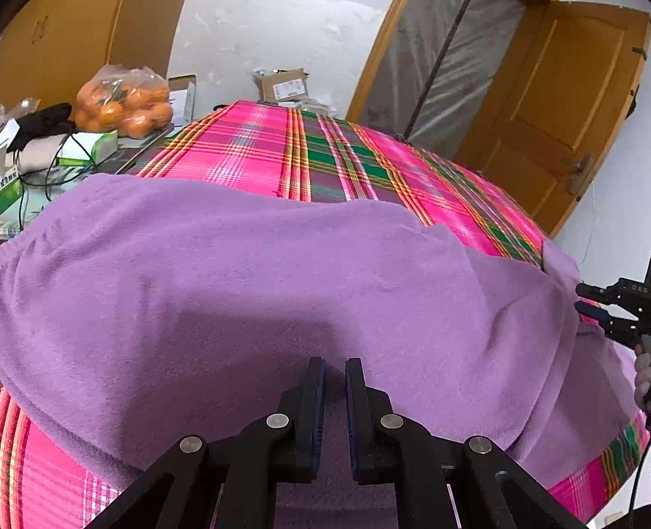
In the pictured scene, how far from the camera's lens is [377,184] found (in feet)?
1.103

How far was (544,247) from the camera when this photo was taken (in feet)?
1.342

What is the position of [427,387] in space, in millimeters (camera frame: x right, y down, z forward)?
(53, 63, 130)

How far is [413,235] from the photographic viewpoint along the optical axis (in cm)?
20.2

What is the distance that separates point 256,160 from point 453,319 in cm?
25.3

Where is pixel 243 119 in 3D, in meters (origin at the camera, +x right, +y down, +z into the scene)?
(-0.139, -0.246, 0.419)

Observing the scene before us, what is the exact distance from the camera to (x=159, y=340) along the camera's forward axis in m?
0.106

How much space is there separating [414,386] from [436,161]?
58.7 centimetres

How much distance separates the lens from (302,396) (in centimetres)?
9.0

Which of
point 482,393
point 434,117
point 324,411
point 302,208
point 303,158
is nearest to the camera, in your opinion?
point 324,411

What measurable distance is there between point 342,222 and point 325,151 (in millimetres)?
224

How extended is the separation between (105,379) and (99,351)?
1.3 cm

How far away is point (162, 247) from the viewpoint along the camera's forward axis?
137 millimetres

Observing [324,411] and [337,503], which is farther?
[324,411]

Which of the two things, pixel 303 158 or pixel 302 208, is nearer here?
pixel 302 208

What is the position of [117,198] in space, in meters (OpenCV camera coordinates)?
(-0.135, -0.047, 0.144)

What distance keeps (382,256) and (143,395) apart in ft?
0.520

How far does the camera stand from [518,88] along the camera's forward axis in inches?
43.21

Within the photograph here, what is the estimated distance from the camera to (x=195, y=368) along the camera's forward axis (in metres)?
0.106

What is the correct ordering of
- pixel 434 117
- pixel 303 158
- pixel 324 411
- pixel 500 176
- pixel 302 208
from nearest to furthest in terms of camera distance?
pixel 324 411 < pixel 302 208 < pixel 303 158 < pixel 500 176 < pixel 434 117

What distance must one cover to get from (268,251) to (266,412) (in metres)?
0.090

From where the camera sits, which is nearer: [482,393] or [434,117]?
[482,393]

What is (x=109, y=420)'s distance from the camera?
0.076m
